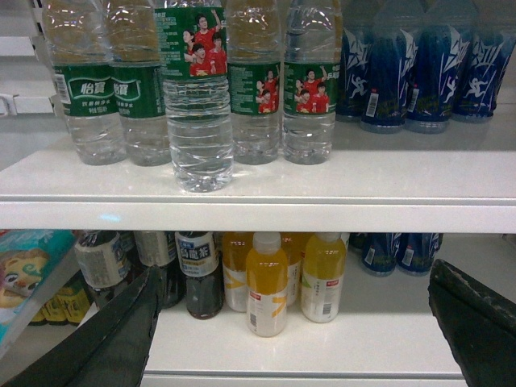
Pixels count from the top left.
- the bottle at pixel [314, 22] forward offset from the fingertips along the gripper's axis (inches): 11.8
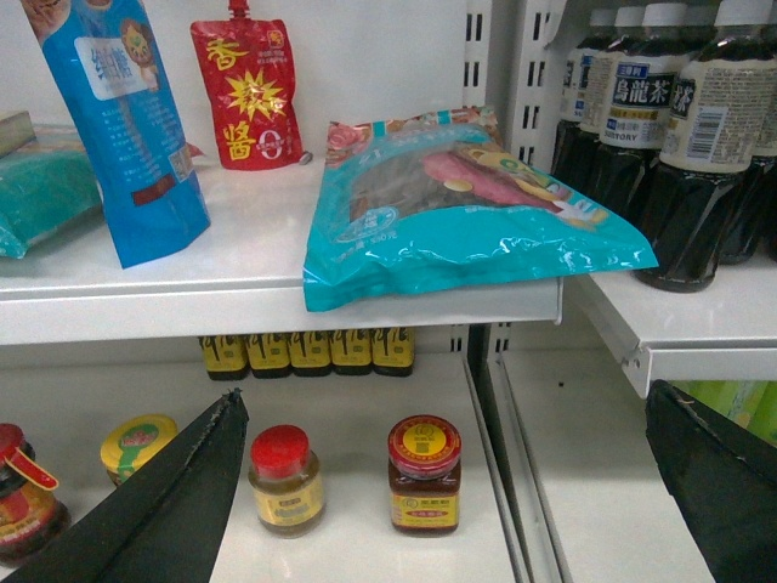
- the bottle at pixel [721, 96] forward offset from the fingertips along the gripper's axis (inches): 11.0
